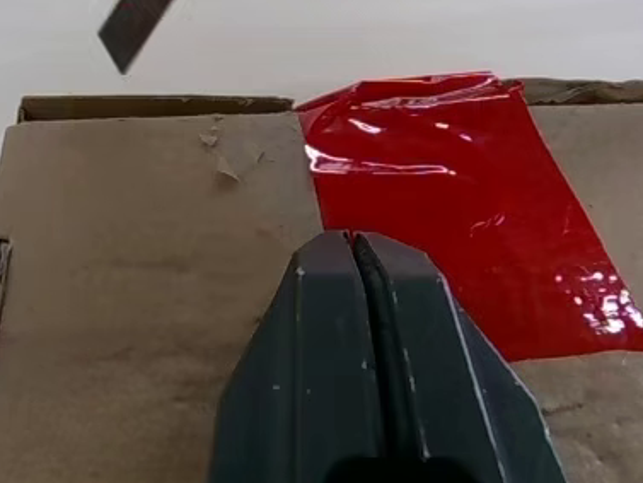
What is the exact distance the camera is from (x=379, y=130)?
13.1cm

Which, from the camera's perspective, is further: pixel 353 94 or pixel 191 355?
pixel 353 94

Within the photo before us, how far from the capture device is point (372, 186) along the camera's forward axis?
120 millimetres

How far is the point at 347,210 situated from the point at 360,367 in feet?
0.18

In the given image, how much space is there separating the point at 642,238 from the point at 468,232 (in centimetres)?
3.1

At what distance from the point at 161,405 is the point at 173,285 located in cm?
2.1

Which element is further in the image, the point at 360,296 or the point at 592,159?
the point at 592,159

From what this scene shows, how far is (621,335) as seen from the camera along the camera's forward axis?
10.5 centimetres

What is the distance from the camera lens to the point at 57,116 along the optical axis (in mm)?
142

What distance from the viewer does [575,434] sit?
92 millimetres

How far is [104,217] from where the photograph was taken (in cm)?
11.2

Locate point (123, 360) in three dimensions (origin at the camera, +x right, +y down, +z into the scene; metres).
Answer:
(-0.028, 0.017, 0.096)

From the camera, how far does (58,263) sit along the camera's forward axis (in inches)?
4.17

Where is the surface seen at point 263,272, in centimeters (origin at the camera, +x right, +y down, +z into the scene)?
(-0.9, 0.5, 10.6)

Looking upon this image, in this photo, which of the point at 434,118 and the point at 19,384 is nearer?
the point at 19,384

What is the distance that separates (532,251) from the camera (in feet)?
0.38

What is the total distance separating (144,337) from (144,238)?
0.062 feet

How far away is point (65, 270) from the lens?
0.346 ft

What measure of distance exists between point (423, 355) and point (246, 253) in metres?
0.05

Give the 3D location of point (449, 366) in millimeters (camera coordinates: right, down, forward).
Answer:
(12, 12, 64)
